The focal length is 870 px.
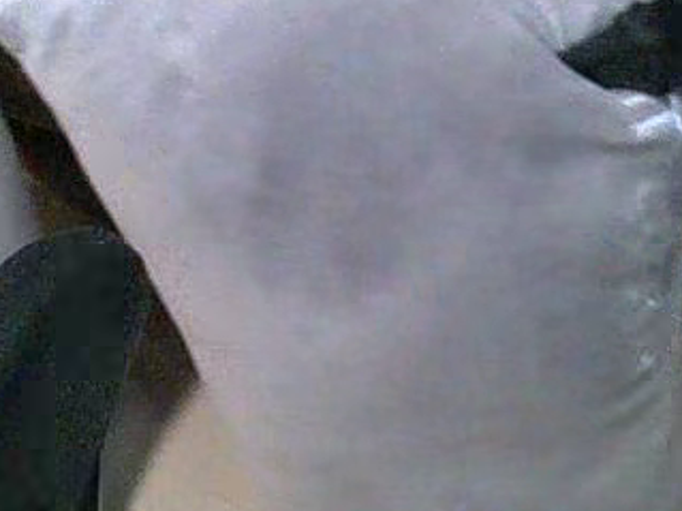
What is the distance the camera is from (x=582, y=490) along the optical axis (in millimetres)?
408

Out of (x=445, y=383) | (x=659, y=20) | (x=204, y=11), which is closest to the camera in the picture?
(x=659, y=20)

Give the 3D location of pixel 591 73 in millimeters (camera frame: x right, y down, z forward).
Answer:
(77, -56, 266)

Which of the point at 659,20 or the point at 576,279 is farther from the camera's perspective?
the point at 576,279

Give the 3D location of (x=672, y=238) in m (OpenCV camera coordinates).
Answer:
(0.116, -0.006, 0.305)

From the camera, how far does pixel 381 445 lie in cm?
38.4

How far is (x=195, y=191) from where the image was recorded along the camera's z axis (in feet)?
1.036

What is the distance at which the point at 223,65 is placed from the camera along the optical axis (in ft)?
0.968

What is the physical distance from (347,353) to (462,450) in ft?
0.250

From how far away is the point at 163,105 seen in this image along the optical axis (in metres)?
0.307

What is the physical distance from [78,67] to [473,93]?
0.146 metres

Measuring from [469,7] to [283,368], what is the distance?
16.8 cm

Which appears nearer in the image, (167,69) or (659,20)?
(659,20)

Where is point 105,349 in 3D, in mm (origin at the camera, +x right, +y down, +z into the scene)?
(-24, 10, 89)

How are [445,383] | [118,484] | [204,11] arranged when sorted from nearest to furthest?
1. [204,11]
2. [445,383]
3. [118,484]

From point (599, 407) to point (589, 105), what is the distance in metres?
0.147

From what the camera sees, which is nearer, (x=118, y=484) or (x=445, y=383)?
(x=445, y=383)

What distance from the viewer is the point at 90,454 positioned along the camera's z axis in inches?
3.46

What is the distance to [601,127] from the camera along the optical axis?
0.890 ft

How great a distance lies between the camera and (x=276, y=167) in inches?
11.85

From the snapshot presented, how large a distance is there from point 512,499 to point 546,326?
121 millimetres

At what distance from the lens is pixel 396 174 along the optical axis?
11.41 inches

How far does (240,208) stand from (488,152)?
9.1cm
